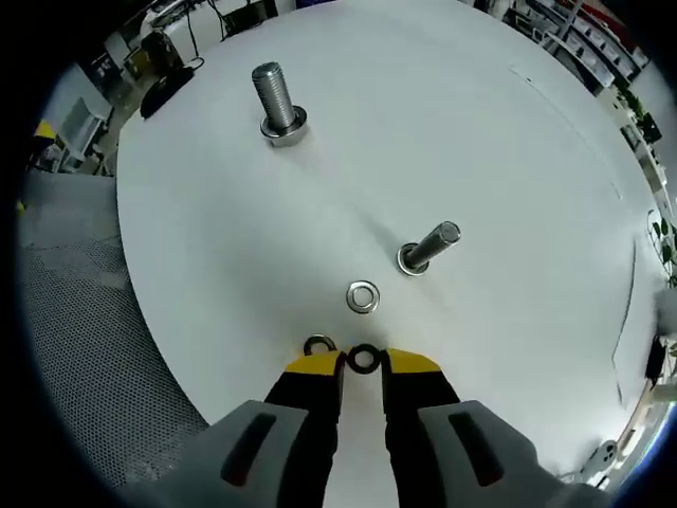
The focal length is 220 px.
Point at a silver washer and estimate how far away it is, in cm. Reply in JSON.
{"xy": [362, 297], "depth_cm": 13.0}
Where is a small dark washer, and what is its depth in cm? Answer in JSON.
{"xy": [364, 359], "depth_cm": 12.2}
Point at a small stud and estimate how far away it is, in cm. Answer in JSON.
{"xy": [428, 249], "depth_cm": 9.2}
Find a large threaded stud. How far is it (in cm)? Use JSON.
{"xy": [277, 103], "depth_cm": 11.5}
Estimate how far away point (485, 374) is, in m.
0.116
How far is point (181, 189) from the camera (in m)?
0.150
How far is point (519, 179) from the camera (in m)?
0.148
